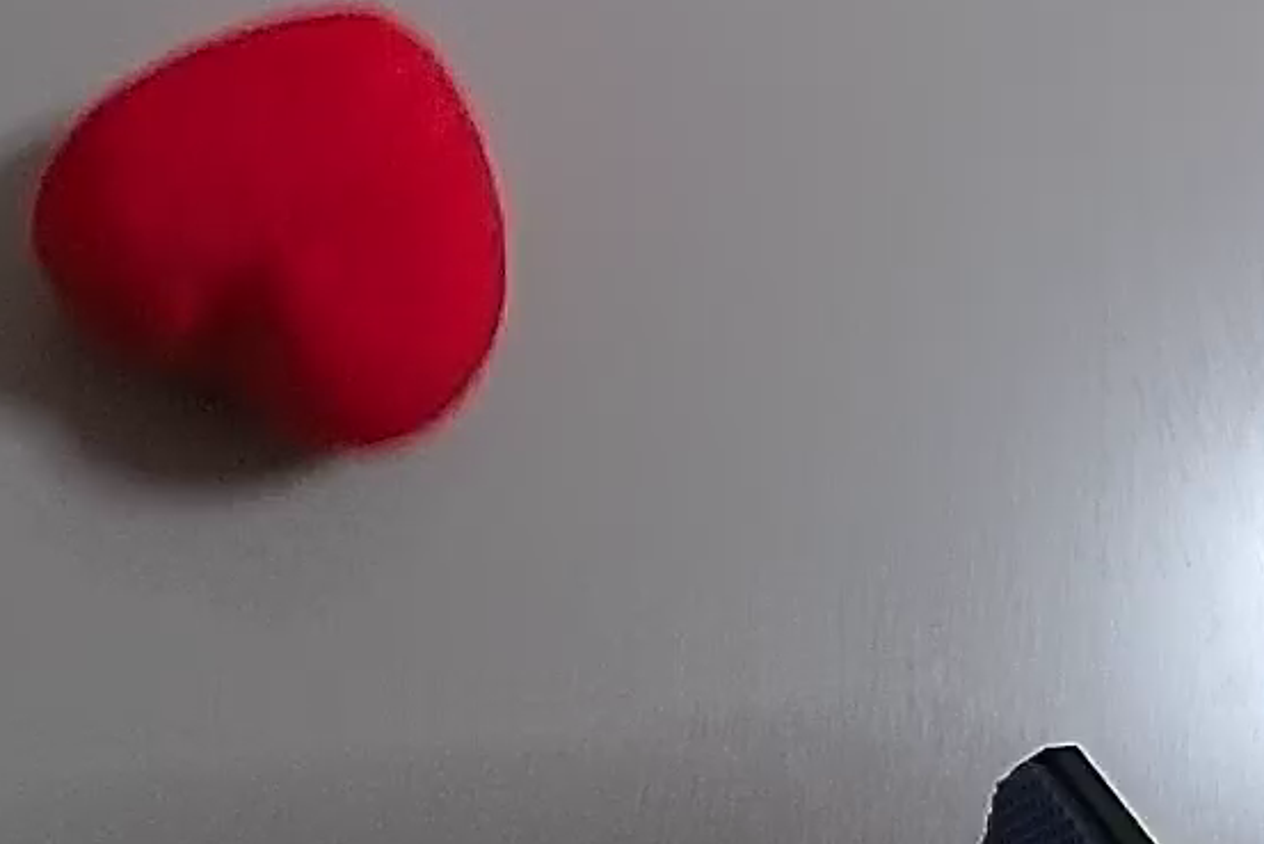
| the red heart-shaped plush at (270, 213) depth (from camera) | 140 millimetres |
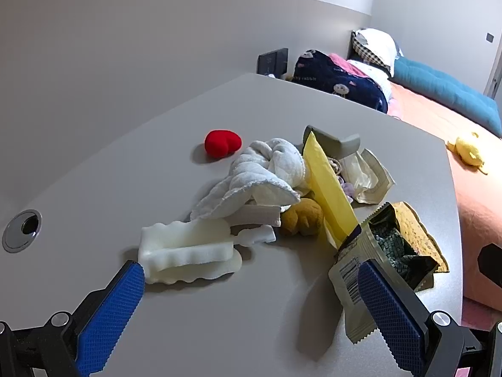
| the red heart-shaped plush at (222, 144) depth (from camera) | 315 millimetres |
